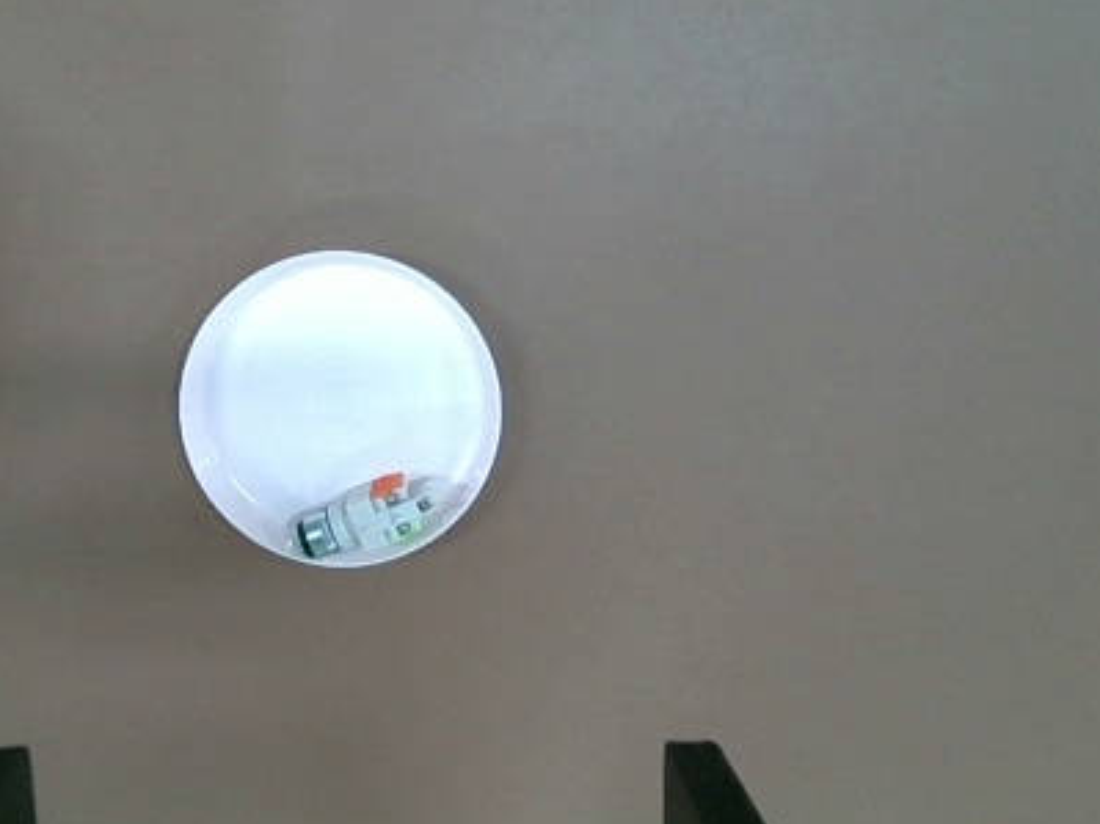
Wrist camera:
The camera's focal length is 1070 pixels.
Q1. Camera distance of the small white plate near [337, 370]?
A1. 61.8 cm

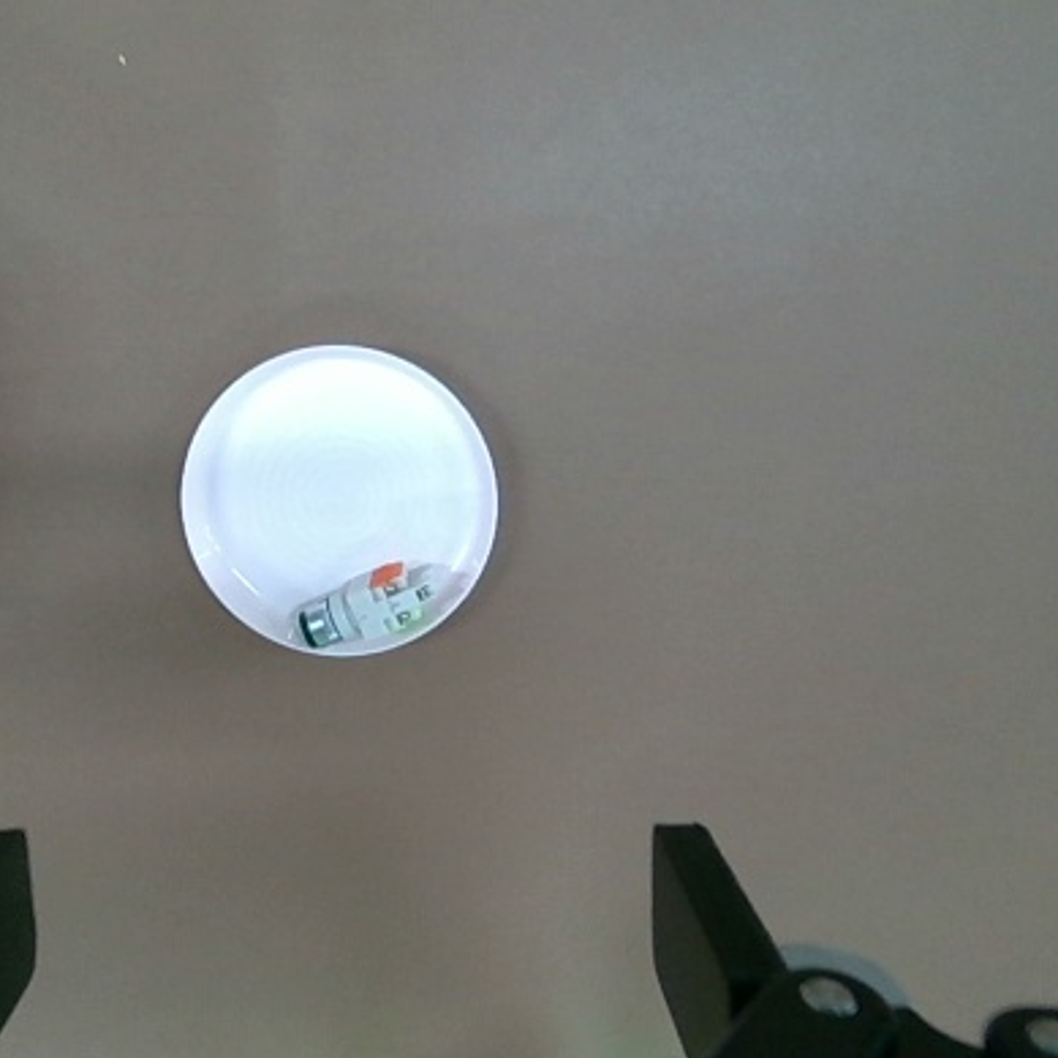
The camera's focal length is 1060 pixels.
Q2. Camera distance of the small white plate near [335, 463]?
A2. 62.0 cm

